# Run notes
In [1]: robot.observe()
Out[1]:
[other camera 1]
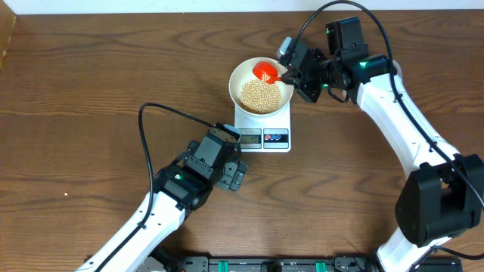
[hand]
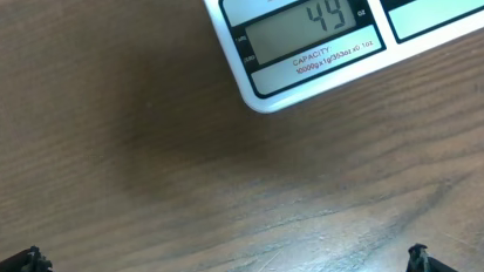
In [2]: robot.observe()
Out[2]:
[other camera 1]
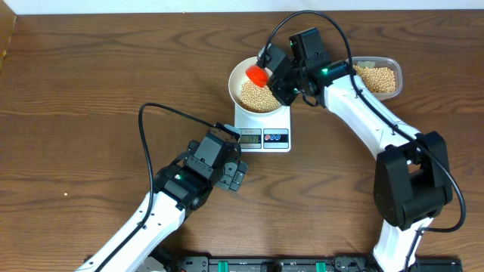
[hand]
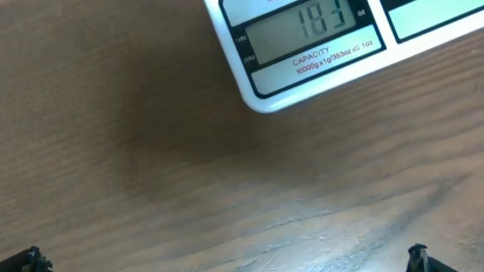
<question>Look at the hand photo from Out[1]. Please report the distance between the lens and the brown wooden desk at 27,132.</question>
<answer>The brown wooden desk at 27,132 sits about 20 centimeters away.</answer>
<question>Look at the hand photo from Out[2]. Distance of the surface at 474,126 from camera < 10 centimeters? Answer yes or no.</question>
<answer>no</answer>
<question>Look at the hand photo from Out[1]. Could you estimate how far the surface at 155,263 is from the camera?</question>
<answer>19 centimeters.</answer>
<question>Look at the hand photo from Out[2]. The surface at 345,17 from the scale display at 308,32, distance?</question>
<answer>It's about 2 centimeters.</answer>
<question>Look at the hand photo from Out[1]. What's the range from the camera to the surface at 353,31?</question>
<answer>Roughly 19 centimeters.</answer>
